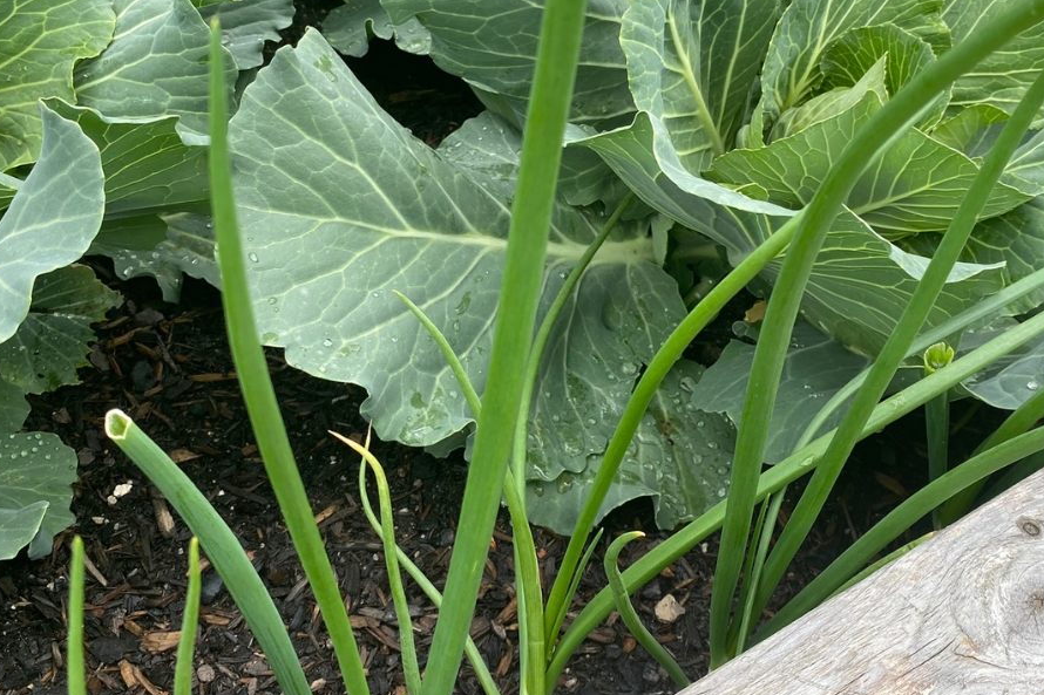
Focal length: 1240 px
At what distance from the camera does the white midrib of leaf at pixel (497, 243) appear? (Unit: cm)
About 77.1 centimetres from the camera.

